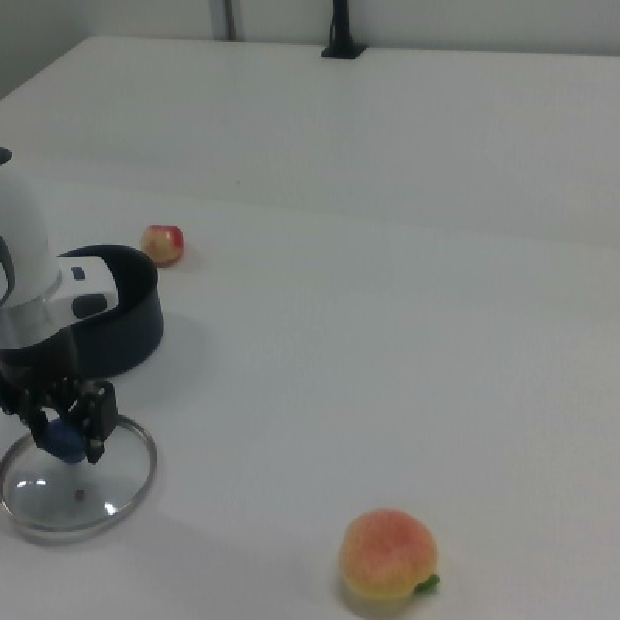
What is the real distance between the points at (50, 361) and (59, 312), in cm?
5.6
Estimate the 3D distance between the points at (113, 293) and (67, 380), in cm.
10.2
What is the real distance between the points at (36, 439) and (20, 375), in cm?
13.5
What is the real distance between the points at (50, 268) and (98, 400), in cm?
14.2
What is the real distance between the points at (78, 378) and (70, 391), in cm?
1.6
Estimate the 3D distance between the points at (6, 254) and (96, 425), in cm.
21.9
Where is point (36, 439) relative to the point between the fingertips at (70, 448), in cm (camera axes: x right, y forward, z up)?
-3.5, -0.1, 1.0
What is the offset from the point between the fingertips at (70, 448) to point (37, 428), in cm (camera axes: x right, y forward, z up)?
-3.3, -0.3, 2.1
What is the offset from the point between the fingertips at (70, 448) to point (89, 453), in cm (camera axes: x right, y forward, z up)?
2.3, -3.2, 0.2
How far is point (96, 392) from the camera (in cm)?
88.4
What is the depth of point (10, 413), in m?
0.961
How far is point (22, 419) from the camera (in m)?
0.954
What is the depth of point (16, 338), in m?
0.827
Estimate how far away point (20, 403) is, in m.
0.930
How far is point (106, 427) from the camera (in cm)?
91.4
